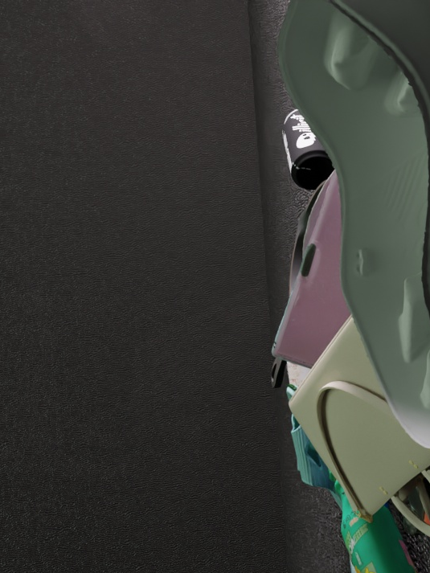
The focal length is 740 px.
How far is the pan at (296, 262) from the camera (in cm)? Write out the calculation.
Opposite edges: (314, 191), (275, 387)
True size ≈ 30.7 cm
Size in the image = √((314 - 275)² + (387 - 191)²) = 200 px
Depth = focal length × true size / size in the image = 740 × 30.7 / 200 = 113.6 cm
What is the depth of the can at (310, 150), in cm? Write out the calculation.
Opposite edges: (285, 118), (323, 181)
True size ≈ 12.5 cm
Size in the image = √((323 - 285)² + (181 - 118)²) = 74 px
Depth = focal length × true size / size in the image = 740 × 12.5 / 74 = 125.0 cm
